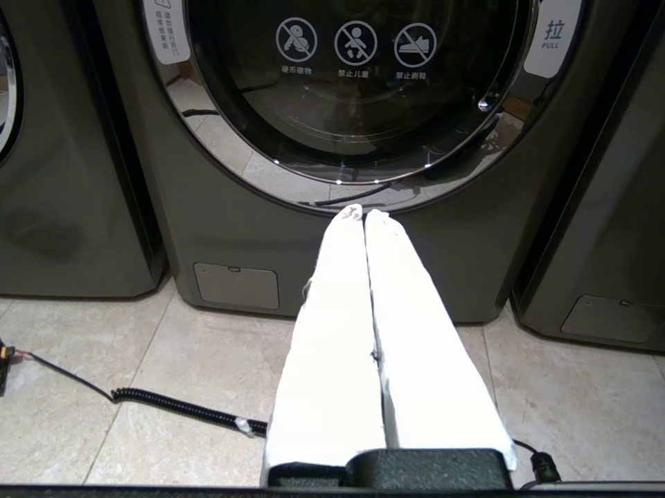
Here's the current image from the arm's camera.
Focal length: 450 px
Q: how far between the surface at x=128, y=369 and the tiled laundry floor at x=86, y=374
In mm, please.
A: 74 millimeters
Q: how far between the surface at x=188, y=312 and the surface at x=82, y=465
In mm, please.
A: 327 millimeters
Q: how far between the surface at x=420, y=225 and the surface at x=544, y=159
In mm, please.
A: 204 millimeters
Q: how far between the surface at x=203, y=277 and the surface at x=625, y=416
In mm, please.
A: 801 millimeters
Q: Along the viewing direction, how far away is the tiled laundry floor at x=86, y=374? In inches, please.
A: 32.3 inches
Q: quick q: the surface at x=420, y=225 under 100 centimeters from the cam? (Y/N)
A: Y
